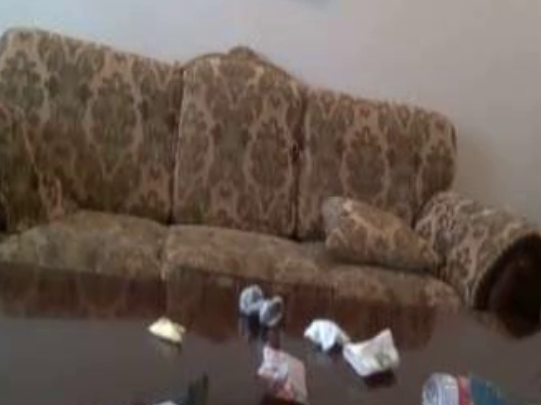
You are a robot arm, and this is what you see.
- Depth reading at the point at 444,85 in meters? Return JSON.
- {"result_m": 2.81}
- How far is it from the point at 78,83 over to the point at 217,40 in meters? Return JSON.
- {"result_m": 0.68}
- How far from the camera would you say the point at 78,83 is in meters? Return JSON.
- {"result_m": 2.27}
- Of the point at 333,326 and the point at 209,276, which sits deeper in the scene? Return JSON.
- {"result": "point at 209,276"}
- Camera-to-point at 58,276 range in meters? Return JSON.
- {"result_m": 1.30}
